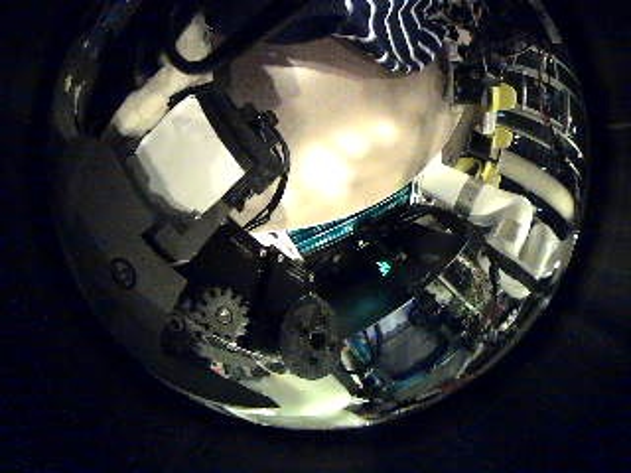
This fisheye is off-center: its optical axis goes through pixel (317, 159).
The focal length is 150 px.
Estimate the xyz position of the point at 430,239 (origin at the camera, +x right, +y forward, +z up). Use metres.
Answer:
(0.294, 0.297, -0.209)

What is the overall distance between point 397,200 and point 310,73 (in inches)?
14.01

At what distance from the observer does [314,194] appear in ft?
0.569

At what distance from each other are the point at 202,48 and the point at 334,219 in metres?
0.245

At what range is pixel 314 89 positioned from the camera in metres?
0.134

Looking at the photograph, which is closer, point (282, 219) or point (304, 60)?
point (304, 60)

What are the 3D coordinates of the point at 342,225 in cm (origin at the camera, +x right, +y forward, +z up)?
(5.2, 30.4, -14.3)

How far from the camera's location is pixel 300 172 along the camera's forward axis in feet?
0.517

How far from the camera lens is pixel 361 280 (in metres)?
0.273

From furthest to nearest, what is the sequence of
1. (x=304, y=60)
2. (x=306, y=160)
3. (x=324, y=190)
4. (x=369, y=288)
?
(x=369, y=288)
(x=324, y=190)
(x=306, y=160)
(x=304, y=60)

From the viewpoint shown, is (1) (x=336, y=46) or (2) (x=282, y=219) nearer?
(1) (x=336, y=46)

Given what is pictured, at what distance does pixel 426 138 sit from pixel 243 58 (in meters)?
0.282

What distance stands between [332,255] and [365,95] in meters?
0.357

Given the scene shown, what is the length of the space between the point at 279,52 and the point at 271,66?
0.015 metres

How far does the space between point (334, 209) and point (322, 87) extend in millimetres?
150

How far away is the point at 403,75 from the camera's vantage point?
0.162 metres

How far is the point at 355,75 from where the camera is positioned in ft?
0.467

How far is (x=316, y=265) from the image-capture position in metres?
0.325

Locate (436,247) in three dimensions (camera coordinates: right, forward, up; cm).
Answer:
(28.6, 26.0, -21.1)

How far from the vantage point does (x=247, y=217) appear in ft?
0.502

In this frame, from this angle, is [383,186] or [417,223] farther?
[417,223]

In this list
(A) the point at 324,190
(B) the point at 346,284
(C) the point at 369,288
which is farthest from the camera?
(B) the point at 346,284

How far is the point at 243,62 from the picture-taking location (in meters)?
0.104
